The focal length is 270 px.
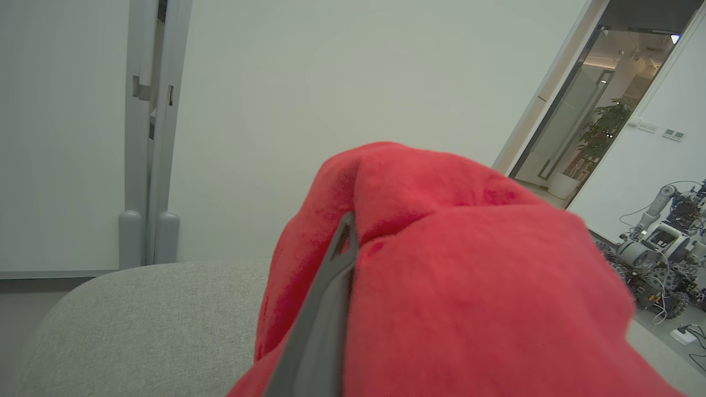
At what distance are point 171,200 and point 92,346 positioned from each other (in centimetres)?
40.6

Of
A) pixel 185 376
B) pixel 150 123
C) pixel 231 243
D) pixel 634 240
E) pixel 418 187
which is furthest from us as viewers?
pixel 634 240

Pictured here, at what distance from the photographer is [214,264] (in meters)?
0.351

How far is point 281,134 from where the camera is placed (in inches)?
23.88

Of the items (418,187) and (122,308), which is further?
(122,308)

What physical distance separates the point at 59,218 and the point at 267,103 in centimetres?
45.8

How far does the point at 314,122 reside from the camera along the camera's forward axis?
62.5cm

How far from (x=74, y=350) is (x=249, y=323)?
0.478 feet

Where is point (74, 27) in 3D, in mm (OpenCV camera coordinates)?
(-420, -256, 383)

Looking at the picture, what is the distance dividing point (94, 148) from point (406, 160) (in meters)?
0.614

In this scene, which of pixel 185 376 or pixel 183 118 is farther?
pixel 183 118

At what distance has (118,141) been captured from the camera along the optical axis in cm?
48.2

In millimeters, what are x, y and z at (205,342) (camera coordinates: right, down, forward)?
(-138, 137, 252)

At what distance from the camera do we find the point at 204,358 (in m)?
0.238

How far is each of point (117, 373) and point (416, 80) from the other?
2.414ft

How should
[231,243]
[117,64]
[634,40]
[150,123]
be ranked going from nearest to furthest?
[117,64], [150,123], [231,243], [634,40]

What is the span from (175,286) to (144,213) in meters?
0.364

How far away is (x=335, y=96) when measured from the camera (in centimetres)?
61.6

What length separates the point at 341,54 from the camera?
574mm

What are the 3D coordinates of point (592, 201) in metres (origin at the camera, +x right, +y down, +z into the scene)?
(2.842, 0.057, 3.120)

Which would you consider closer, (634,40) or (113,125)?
(113,125)

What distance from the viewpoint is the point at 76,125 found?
443 millimetres

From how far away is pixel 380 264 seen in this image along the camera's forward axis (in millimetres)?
75
